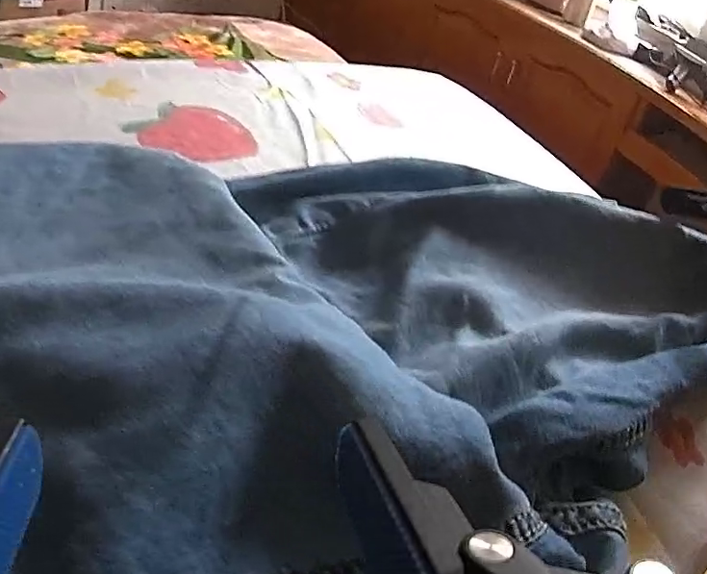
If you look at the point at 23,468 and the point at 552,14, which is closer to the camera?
the point at 23,468

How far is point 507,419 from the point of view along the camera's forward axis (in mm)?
197

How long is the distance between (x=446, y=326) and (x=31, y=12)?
1751 mm

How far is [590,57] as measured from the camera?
132.1 cm

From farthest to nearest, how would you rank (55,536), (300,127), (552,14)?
(552,14) > (300,127) > (55,536)

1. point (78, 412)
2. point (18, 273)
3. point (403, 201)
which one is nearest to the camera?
point (78, 412)

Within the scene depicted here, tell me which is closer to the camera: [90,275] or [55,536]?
[55,536]

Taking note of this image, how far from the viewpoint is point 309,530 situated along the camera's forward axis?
139mm

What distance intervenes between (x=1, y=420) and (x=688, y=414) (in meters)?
0.33

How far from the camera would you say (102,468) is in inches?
5.28

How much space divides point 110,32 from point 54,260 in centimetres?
122.9

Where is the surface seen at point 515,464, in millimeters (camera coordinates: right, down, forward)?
(56, 57, 186)

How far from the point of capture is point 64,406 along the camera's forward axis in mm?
140

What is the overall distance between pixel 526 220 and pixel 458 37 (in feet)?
4.94

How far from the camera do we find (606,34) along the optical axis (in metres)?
1.36

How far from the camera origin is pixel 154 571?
0.398ft

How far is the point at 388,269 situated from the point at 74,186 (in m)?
0.14

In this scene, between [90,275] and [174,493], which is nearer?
[174,493]

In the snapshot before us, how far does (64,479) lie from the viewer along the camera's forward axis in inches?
5.07

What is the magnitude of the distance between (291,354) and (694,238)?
29.9 cm

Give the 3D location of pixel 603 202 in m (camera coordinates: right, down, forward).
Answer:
(0.156, -0.049, 0.339)

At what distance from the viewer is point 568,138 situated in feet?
4.73

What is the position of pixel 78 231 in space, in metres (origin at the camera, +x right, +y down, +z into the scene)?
(-0.098, -0.020, 0.196)
